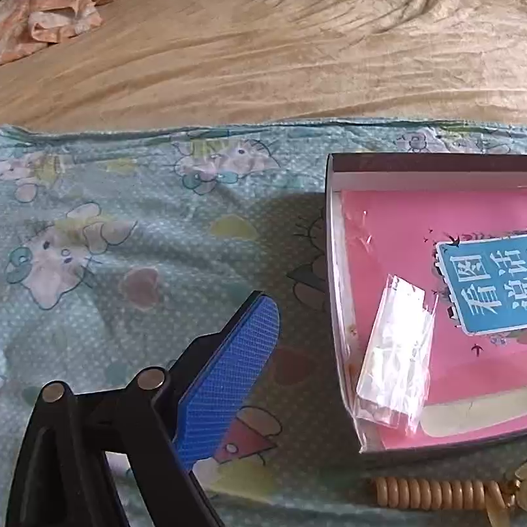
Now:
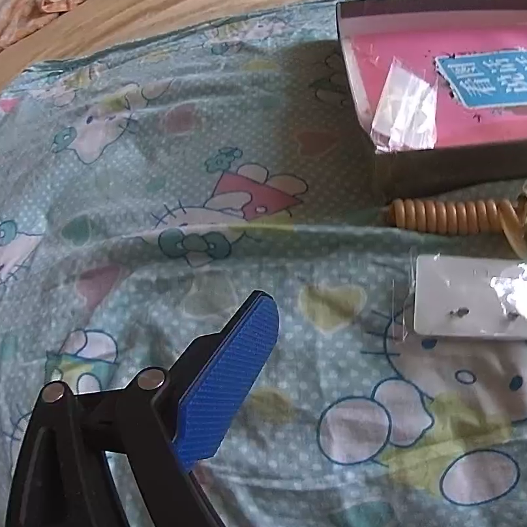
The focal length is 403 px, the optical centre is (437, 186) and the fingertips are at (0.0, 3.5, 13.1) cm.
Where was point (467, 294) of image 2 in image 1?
out of view
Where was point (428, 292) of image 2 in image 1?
out of view
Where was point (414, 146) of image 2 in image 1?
[403, 423]
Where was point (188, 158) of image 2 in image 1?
[150, 349]
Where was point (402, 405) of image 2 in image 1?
out of view
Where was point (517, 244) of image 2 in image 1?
[498, 524]
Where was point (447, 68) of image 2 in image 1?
[449, 262]
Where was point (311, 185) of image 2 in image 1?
[285, 426]
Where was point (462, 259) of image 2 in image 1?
out of view
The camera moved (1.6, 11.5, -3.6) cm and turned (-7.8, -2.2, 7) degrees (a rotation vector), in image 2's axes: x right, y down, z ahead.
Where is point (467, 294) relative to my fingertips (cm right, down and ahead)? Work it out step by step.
In image 1: out of view, so can't triangulate
Estimated depth ≈ 18.3 cm
Right of the camera ≈ 1.4 cm
Down from the camera ≈ 5.1 cm
Offset = (right, down, depth) - fingertips = (1.4, 5.1, 18.3) - (0.0, 3.5, 13.1) = (1.4, 1.6, 5.2) cm
Between the fingers? no
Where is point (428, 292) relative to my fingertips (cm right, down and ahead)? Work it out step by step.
In image 1: out of view, so can't triangulate
Estimated depth ≈ 18.0 cm
Right of the camera ≈ -0.4 cm
Down from the camera ≈ 4.9 cm
Offset = (right, down, depth) - fingertips = (-0.4, 4.9, 18.0) - (0.0, 3.5, 13.1) = (-0.4, 1.4, 4.9) cm
Between the fingers? no
